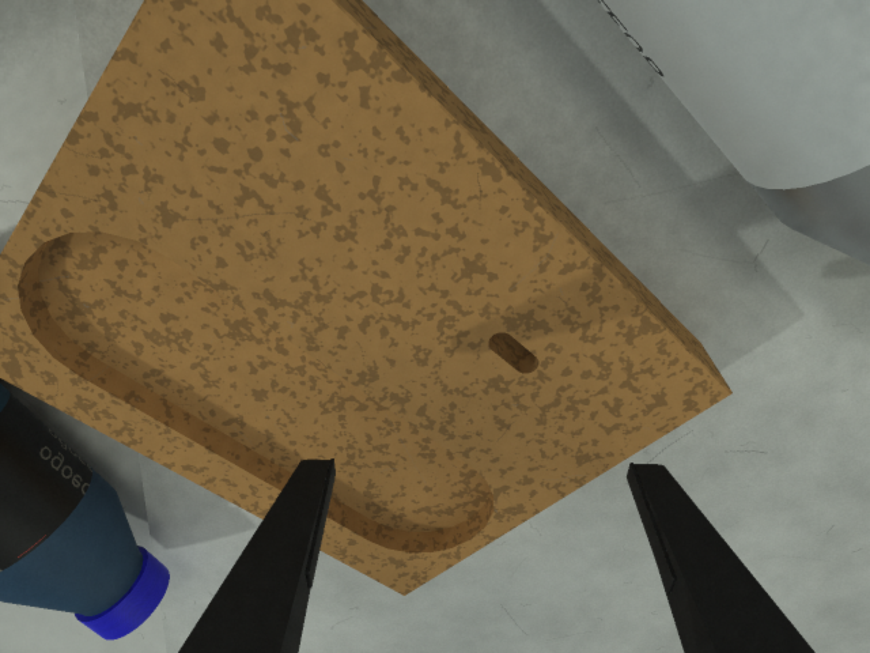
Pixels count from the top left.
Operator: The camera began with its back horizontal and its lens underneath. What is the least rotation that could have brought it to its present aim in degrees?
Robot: 34
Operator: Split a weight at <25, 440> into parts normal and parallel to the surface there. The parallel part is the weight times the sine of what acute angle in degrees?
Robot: 83
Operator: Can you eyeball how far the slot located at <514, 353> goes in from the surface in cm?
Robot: 0.9
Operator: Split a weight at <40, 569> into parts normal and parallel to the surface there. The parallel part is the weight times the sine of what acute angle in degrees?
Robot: 34
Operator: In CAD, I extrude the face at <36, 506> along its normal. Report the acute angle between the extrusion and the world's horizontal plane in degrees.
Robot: 25
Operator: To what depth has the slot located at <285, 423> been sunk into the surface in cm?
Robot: 0.9
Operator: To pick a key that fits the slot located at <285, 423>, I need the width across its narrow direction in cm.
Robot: 5.0
